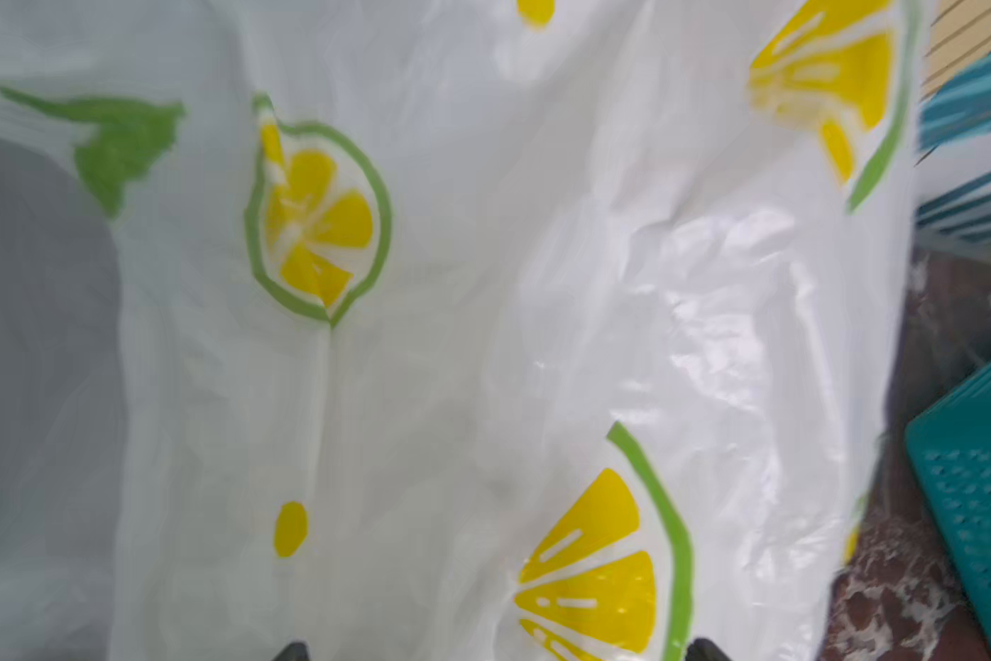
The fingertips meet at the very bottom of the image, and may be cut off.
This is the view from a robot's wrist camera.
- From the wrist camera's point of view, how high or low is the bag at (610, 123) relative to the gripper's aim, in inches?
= up: 3.5
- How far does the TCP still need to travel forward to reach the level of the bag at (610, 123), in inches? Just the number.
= 2.9
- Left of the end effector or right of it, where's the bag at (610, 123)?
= right
